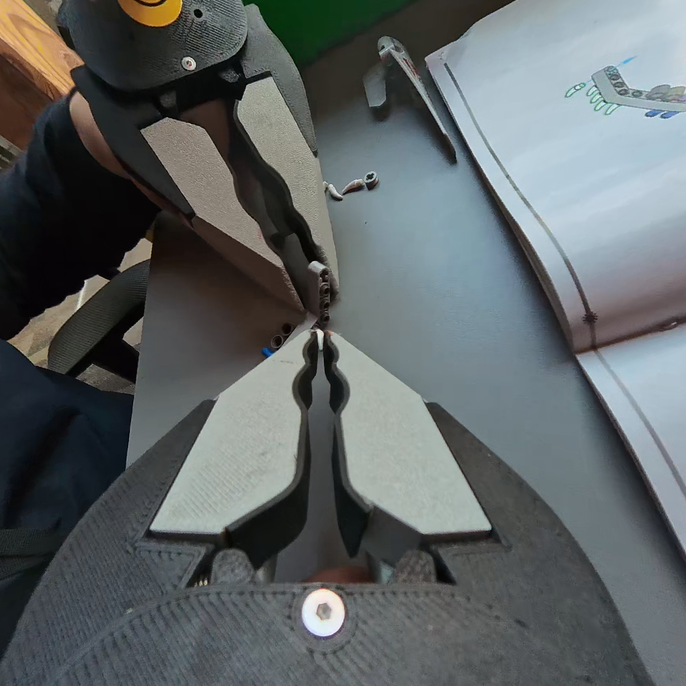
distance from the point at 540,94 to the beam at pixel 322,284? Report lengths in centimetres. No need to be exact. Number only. 13
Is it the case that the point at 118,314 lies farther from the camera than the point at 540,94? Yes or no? Yes.
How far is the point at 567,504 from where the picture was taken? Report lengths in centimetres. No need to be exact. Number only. 11
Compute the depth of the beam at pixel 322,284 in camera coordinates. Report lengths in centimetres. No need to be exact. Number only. 17
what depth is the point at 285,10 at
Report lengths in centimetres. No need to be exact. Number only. 25
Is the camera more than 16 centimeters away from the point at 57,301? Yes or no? Yes.
